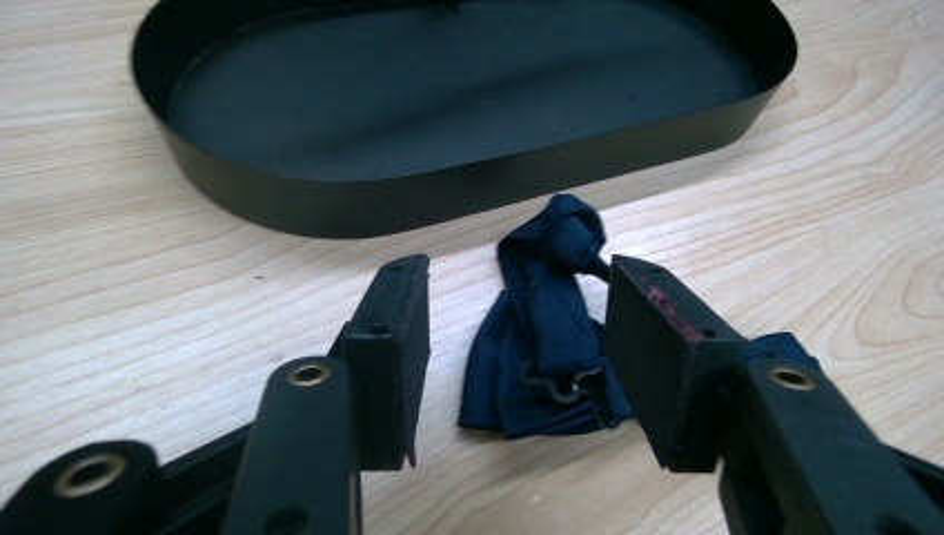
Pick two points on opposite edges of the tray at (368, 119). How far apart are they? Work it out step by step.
Real size ≈ 25.2 cm
Edges: (159, 119), (753, 119)
Size in the image = 753 − 159 = 594 px
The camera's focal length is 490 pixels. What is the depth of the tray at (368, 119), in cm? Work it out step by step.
Depth = focal length × real size / size in the image = 490 × 25.2 / 594 = 20.8 cm
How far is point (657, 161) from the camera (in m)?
0.210
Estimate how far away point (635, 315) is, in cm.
8.9
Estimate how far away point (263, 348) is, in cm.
14.8
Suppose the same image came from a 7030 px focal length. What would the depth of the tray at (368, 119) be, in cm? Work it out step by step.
Depth = focal length × real size / size in the image = 7030 × 25.2 / 594 = 298.2 cm
